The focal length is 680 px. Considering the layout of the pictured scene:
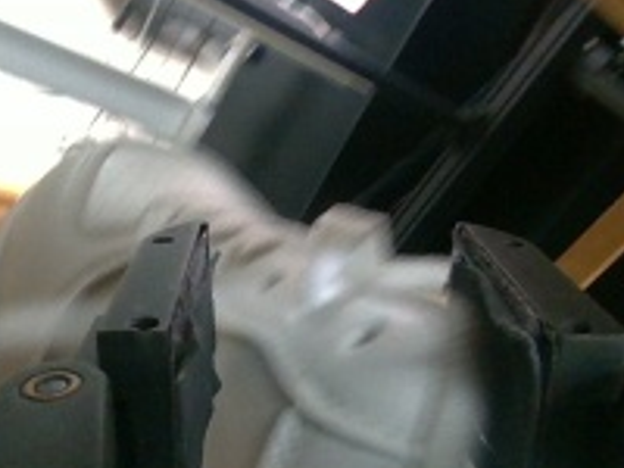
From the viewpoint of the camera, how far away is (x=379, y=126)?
58.72 inches

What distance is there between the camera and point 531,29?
1.339 metres

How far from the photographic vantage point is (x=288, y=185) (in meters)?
1.753

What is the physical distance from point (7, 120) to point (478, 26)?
1409mm

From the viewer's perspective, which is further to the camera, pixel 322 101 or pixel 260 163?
pixel 260 163

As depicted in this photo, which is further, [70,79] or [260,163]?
[260,163]

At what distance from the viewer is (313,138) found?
5.526ft

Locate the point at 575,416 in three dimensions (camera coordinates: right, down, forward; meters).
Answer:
(0.031, 0.022, 0.080)

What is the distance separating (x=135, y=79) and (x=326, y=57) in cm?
75.1

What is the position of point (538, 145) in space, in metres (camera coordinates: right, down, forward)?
(0.441, -0.171, 1.357)

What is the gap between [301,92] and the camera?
1818mm

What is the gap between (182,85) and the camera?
1975 millimetres

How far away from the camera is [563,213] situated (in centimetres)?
129.2

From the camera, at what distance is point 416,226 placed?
57.24 inches

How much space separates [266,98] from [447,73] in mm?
675

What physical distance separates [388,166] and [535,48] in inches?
15.55

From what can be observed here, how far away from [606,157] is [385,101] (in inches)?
17.49

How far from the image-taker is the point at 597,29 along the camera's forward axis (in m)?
1.263

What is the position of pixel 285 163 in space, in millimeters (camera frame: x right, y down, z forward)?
(-72, -182, 1812)

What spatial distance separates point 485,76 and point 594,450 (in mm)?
1386
